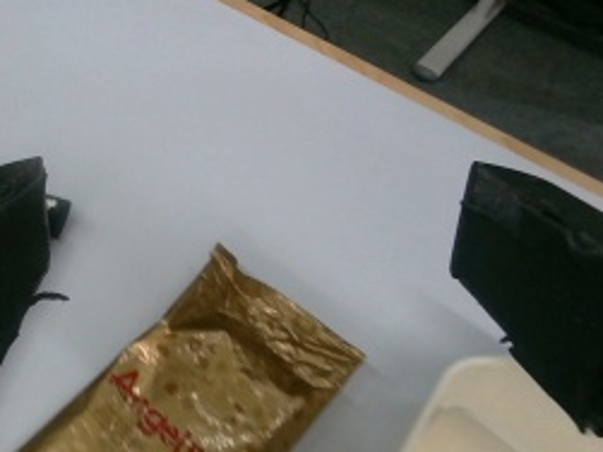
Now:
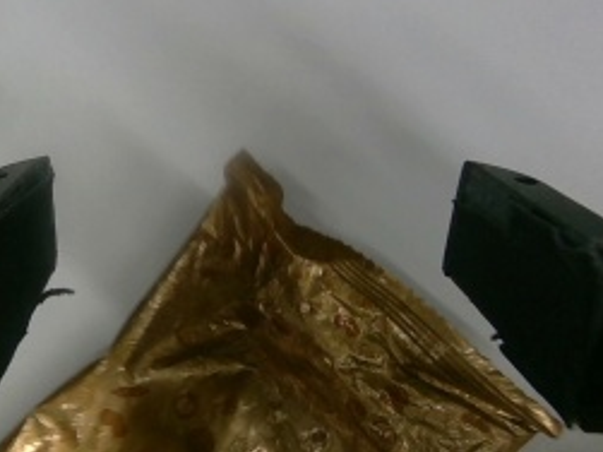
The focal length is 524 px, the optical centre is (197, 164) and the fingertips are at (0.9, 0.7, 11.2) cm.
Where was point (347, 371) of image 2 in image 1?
[269, 340]
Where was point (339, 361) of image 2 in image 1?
[266, 337]
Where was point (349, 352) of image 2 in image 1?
[271, 333]
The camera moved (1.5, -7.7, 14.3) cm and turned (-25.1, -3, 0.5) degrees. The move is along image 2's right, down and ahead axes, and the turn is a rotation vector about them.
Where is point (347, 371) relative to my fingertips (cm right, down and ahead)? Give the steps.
In image 1: (269, 340)
Lens distortion: small
Without the rotation = (269, 340) rotated by (25.1, 3, -0.5) degrees = (294, 104)
Shift in y = 104 - 371 = -267 px
Pixels from centre = 104 - 164 = -60 px
Depth = (focal length * move down - pixels from centre * move ahead) / shift = (524 * (-7.7) - (-60) * 14.3) / (-267) = (-4034.8 - (-858)) / (-267) = -3176.8 / (-267) = 11.9 cm
Right of the camera = (x - centre x) * depth / focal length = (347 - 197) * 11.9 / 524 = 3.4 cm
Down from the camera = (y - centre y) * depth / focal length = (371 - 164) * 11.9 / 524 = 4.7 cm
Offset = (right, down, depth) - fingertips = (3.4, 4.7, 11.9) - (0.9, 0.7, 11.2) = (2.5, 4.0, 0.7) cm
Between the fingers? no
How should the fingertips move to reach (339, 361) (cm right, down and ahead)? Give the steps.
In image 1: (266, 337)
Lens distortion: small
Without the rotation = (266, 337) rotated by (25.1, 3, -0.5) degrees = (291, 101)
Shift in y = 101 - 361 = -260 px
Pixels from centre = 101 - 164 = -63 px
Depth = (focal length * move down - pixels from centre * move ahead) / shift = (524 * (-7.7) - (-63) * 14.3) / (-260) = (-4034.8 - (-900.9)) / (-260) = -3133.9 / (-260) = 12.1 cm
Right of the camera = (x - centre x) * depth / focal length = (339 - 197) * 12.1 / 524 = 3.3 cm
Down from the camera = (y - centre y) * depth / focal length = (361 - 164) * 12.1 / 524 = 4.5 cm
Offset = (right, down, depth) - fingertips = (3.3, 4.5, 12.1) - (0.9, 0.7, 11.2) = (2.4, 3.8, 0.9) cm
Between the fingers? no
